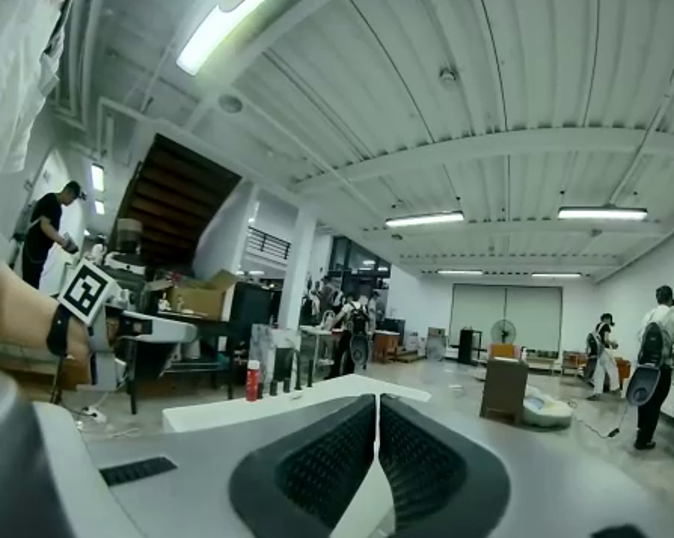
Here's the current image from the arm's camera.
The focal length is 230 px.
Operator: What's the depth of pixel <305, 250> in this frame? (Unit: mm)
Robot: 3594 mm
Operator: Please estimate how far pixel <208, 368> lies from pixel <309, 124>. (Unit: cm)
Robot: 282.3 cm
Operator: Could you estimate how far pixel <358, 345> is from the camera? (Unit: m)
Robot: 3.268 m
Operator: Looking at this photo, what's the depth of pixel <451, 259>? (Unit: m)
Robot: 5.055 m
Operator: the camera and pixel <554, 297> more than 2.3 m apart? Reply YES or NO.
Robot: YES
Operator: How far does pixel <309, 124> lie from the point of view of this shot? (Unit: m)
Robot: 2.200 m
